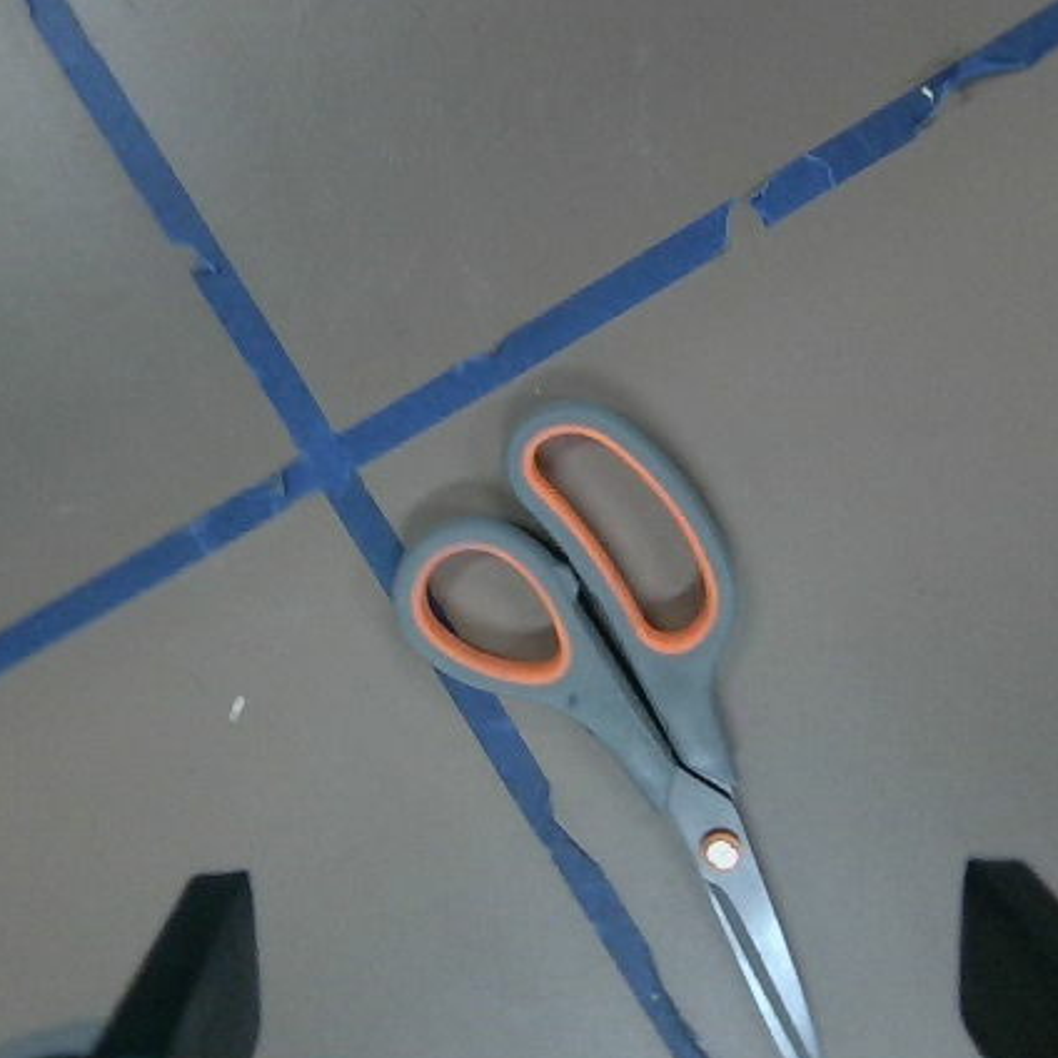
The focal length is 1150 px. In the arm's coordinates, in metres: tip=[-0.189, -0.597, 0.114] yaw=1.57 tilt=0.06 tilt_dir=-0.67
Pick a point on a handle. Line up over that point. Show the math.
Handle: pixel (672, 662)
Spot straight below the gripper: (583, 646)
Error right in the picture ≈ 0.021 m
Error up in the picture ≈ -0.003 m
Picture right, in the arm's axes = (cos(yaw), sin(yaw)) = (cos(1.57), sin(1.57)) = (0.001, 1.000)
Picture up, in the arm's axes = (-sin(yaw), cos(yaw)) = (-1.000, 0.001)
Move = error right × picture right + error up × picture up = 0.021 × (0.001, 1.000) + (-0.003) × (-1.000, 0.001) = (0.003, 0.021) m
New position = tip + move = (-0.189, -0.597) + (0.003, 0.021) = (-0.186, -0.576) m
Length of the move = √(0.003² + 0.021²) = 0.021 m
Lined up before moving (within 0.02 m)? 0.021 ≥ 0.02, so no
